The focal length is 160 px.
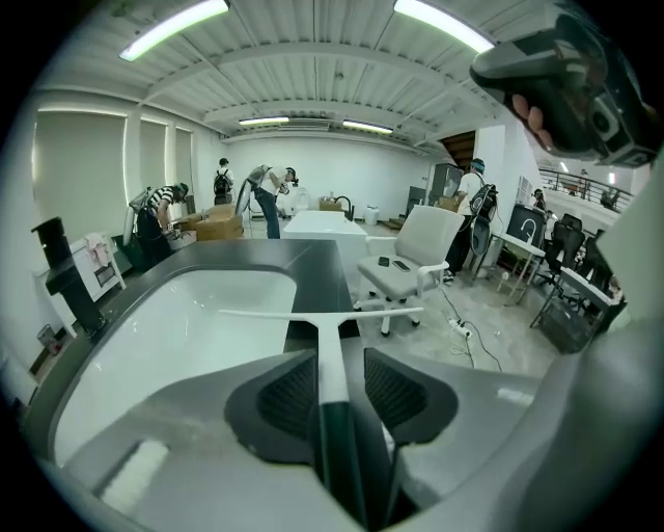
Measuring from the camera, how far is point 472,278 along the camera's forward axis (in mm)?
1941

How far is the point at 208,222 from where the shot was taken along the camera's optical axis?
6.695 feet

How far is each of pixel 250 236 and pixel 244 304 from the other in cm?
314.6

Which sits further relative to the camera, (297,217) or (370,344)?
(297,217)

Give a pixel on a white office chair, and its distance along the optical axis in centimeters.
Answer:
[409,254], 119.1 centimeters

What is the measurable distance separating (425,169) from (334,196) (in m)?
3.143

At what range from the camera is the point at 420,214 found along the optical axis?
1.096m

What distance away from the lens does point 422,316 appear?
126.3 cm

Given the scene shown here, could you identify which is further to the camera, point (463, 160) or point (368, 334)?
point (463, 160)

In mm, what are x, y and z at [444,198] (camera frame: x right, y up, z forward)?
(2176, 1463, 2638)

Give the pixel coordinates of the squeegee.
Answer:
[329,343]

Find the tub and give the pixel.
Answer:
[155,323]

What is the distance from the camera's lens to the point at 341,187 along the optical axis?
430.2 cm

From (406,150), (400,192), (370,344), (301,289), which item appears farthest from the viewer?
(400,192)

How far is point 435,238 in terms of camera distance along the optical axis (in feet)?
3.164

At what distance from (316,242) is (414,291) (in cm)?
70.6

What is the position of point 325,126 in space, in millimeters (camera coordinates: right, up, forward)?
(-290, 3568, 3028)

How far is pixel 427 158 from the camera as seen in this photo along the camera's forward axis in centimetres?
395.0

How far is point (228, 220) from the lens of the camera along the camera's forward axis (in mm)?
2277

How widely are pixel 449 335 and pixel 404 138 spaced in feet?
16.242
